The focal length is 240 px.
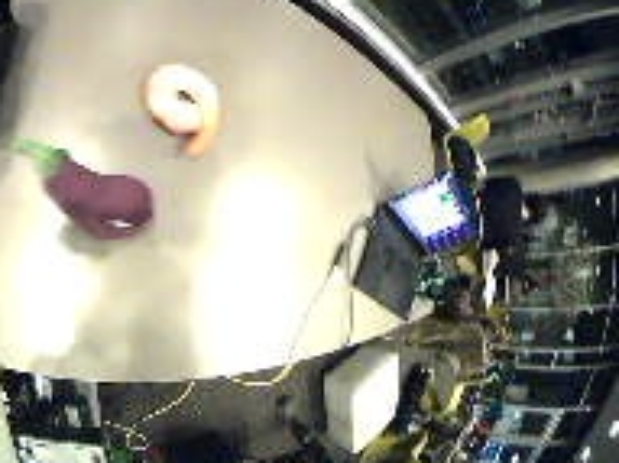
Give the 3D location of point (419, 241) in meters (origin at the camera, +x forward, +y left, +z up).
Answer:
(0.834, -0.385, -0.039)

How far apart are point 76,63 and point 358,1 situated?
2.351 metres

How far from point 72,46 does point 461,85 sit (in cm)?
419.2

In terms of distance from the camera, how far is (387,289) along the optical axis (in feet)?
2.402

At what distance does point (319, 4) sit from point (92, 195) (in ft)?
6.187

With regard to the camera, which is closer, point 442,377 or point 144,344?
point 144,344

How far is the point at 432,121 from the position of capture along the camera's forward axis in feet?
9.917

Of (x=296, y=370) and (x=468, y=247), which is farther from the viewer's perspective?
(x=296, y=370)

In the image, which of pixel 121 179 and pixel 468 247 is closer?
pixel 121 179

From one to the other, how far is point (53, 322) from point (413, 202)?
0.834 m

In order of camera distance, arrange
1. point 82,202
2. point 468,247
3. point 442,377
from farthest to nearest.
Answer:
point 442,377 > point 468,247 > point 82,202

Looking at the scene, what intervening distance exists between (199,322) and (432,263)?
888 millimetres

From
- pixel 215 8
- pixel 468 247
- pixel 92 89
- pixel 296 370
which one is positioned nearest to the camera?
pixel 92 89

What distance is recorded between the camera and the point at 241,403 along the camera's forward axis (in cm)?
110.7

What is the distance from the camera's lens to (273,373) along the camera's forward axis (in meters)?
1.234

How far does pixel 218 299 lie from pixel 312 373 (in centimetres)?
131.6

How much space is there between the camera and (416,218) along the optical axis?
0.749 meters

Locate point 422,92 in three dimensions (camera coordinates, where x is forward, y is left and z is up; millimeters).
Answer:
(2229, -1249, 1400)

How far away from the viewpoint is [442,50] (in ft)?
6.587

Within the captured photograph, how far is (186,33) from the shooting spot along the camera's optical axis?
334 millimetres

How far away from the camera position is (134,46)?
0.271 meters

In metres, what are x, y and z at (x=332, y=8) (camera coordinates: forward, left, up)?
(1.317, -0.242, 1.567)

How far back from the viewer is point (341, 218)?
0.614 metres
